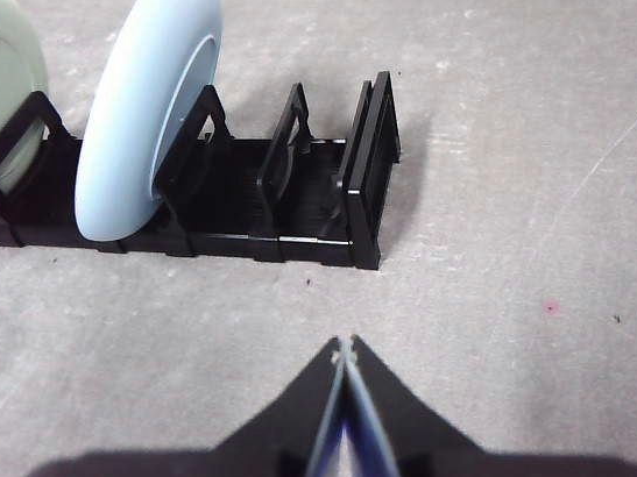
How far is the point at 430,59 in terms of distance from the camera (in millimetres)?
495

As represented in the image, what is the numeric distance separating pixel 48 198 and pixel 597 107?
459 millimetres

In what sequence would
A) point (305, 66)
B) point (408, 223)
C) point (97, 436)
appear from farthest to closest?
point (305, 66) → point (408, 223) → point (97, 436)

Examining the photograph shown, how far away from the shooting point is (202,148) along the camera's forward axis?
437 mm

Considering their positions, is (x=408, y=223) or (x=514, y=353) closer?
(x=514, y=353)

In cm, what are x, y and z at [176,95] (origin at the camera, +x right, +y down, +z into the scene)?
(-8.2, -8.3, 31.3)

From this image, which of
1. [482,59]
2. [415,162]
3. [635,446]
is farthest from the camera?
[482,59]

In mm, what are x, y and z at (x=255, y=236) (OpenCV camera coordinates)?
(-45, -1, 376)

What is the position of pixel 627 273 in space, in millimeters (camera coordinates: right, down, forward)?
(190, 22, 316)

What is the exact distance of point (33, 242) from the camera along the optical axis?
0.45 meters

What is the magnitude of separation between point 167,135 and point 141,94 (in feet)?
0.19

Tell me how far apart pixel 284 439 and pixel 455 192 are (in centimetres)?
33.2

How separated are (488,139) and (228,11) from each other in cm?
38.1

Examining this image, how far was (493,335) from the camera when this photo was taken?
0.31 metres

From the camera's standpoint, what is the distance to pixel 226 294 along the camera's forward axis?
1.237 ft

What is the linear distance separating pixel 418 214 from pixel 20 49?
0.34 m

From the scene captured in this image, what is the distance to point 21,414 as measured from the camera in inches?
13.87

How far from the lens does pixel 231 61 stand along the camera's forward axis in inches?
22.39

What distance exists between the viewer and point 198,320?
1.208 feet

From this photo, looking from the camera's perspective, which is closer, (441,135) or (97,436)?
(97,436)

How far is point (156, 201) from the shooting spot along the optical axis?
37.8 cm

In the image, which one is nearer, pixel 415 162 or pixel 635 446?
pixel 635 446

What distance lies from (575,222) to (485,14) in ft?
0.90
